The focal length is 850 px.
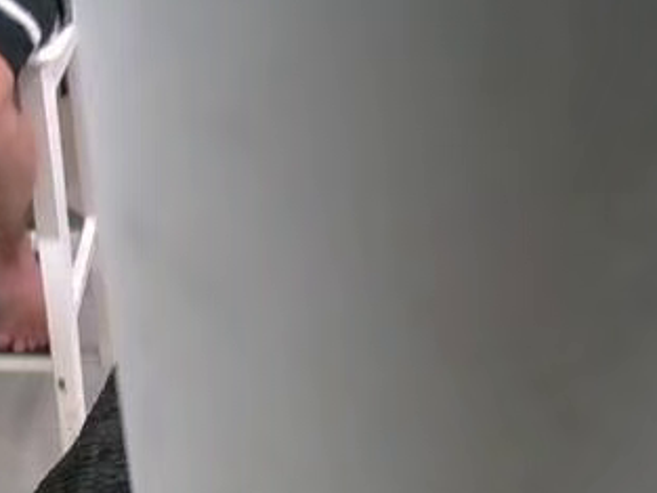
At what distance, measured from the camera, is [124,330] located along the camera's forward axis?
6.0 centimetres

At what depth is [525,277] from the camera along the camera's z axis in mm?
45

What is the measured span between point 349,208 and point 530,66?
0.012 m

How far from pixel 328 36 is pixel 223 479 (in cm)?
2.9

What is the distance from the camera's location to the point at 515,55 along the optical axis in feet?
0.137

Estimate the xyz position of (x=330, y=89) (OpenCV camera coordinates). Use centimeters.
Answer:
(0.0, -0.8, 4.5)

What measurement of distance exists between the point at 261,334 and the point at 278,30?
0.017m

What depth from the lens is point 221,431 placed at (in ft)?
0.179

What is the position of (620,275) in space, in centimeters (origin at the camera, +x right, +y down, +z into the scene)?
(1.5, 0.2, 4.6)

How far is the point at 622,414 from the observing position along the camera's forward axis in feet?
0.161

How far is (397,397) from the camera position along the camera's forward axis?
48 millimetres

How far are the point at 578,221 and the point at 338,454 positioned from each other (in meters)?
0.019

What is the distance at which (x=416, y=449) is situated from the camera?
0.050 metres

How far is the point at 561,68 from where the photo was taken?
4.2 centimetres

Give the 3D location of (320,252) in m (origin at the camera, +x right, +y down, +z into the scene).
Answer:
(0.000, 0.000, 0.047)

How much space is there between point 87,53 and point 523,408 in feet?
0.114

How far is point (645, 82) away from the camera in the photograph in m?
0.042
